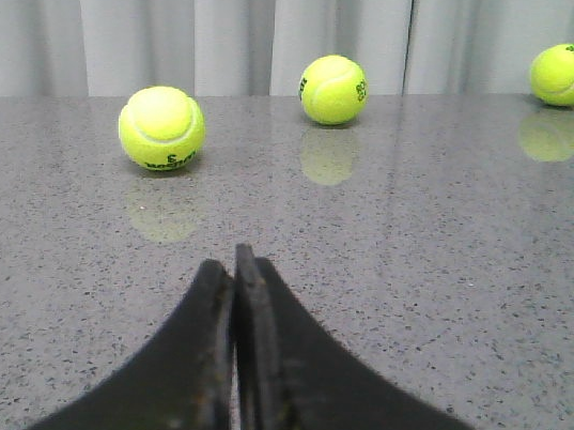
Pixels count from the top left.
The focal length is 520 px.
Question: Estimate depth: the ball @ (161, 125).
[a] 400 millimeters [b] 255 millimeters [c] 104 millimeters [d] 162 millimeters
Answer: a

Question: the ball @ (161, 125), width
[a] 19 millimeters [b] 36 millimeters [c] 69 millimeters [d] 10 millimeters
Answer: c

